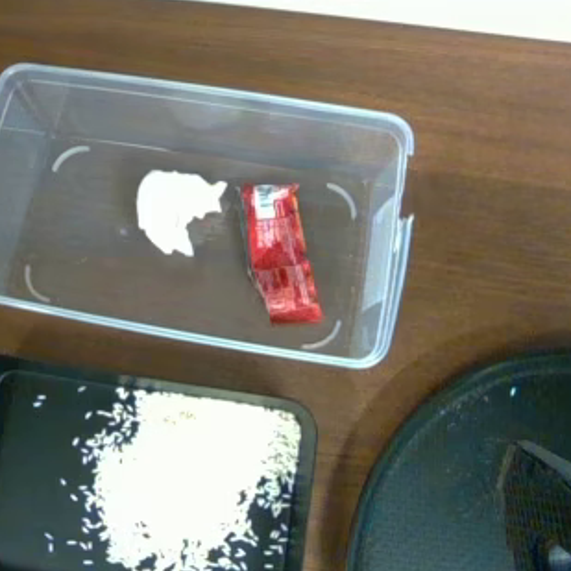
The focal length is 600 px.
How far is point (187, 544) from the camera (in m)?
0.455
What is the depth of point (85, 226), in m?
0.530
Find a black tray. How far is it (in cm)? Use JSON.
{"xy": [12, 451], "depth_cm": 48.1}
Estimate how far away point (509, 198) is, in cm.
51.8
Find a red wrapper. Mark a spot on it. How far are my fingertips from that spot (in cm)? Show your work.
Where the fingertips would meet: pixel (207, 477), depth ~ 9.5 cm
Red wrapper: pixel (278, 261), depth ~ 49.9 cm
Ahead = object depth - fingertip depth = 49.9 - 9.5 = 40.4 cm
Right of the fingertips ~ 5.4 cm
Down from the fingertips ~ -3.7 cm
Distance = sqrt(ahead**2 + right**2 + down**2) = sqrt(40.4**2 + 5.4**2 + (-3.7)**2) = 40.9 cm
